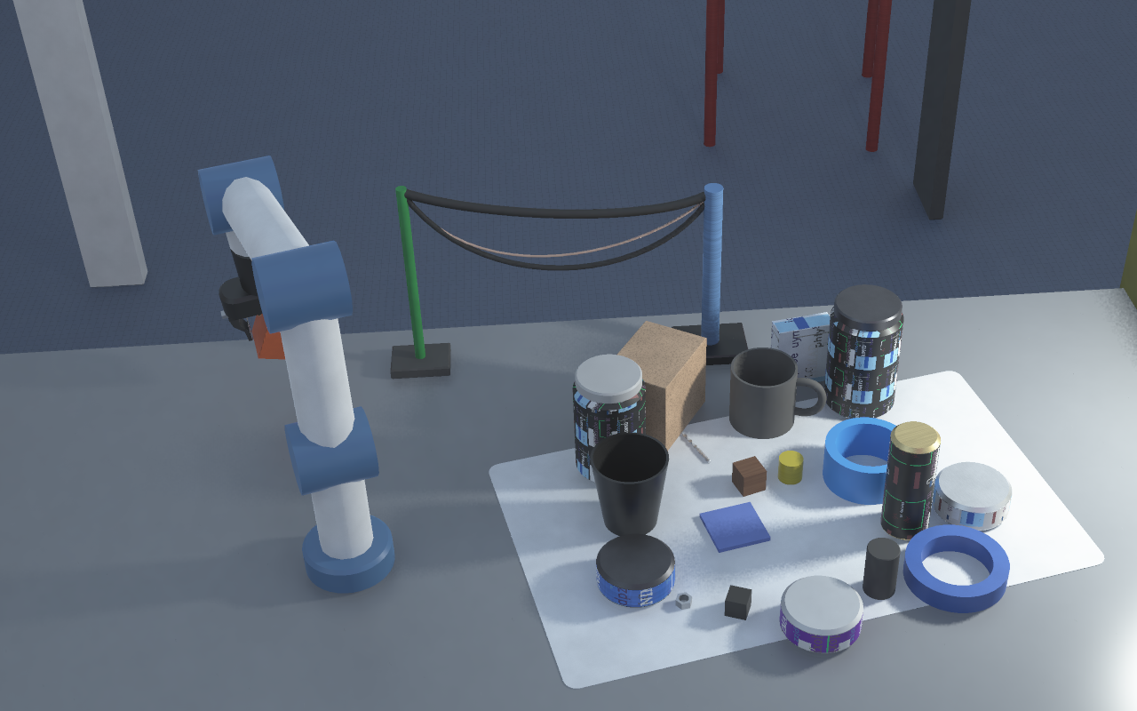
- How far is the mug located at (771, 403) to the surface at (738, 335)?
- 0.7 ft
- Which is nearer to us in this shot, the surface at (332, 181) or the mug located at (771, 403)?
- the mug located at (771, 403)
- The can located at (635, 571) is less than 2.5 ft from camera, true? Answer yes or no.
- no
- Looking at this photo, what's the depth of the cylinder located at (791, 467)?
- 5.8 ft
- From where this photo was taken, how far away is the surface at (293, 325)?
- 4.9 ft
